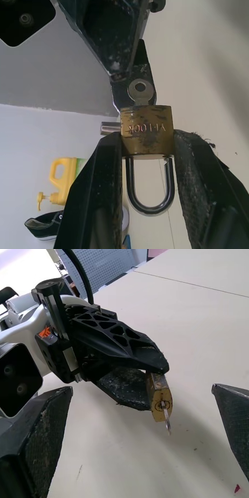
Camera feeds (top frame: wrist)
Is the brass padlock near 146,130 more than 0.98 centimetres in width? Yep
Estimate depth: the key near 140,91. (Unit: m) ~0.114 metres
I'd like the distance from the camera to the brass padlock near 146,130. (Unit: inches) ~3.8 inches
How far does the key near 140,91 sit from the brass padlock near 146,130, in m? ~0.027 metres
